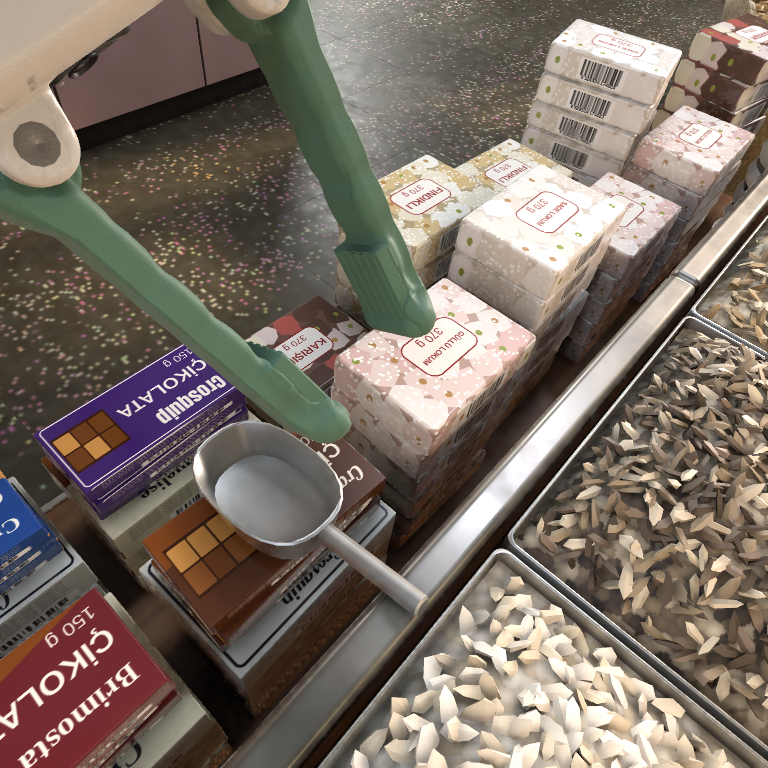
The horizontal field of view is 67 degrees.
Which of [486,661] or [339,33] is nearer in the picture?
[486,661]

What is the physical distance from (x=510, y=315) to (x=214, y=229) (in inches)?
51.17

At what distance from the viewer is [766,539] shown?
34.2 cm

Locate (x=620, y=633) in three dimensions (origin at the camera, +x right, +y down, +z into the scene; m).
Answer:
(0.138, 0.145, 0.338)

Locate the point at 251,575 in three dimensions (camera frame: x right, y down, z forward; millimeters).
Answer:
(-89, 128, 388)

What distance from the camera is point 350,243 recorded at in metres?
0.217

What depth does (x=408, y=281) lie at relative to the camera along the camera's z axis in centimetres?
21.7

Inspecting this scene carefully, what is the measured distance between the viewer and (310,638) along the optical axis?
1.660 feet

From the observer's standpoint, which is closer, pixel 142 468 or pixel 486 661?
pixel 486 661

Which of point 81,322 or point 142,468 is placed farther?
point 81,322

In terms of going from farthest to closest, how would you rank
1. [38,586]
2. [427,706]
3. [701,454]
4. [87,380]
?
[87,380] > [38,586] > [701,454] > [427,706]

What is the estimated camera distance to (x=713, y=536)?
33.8 cm

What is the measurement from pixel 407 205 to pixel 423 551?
42.6 centimetres

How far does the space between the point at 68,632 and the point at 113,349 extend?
114.1 cm

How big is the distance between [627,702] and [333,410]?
0.242 metres

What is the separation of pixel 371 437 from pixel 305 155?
0.366 meters

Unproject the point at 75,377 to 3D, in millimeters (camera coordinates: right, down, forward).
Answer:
(-699, -15, 1318)

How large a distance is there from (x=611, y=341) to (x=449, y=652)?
298mm

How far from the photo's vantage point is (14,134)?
127 mm

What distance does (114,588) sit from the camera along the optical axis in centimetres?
60.0

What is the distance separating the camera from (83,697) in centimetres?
33.6

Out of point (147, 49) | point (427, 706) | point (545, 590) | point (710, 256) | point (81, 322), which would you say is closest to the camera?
point (427, 706)

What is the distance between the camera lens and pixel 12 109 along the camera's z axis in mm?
126
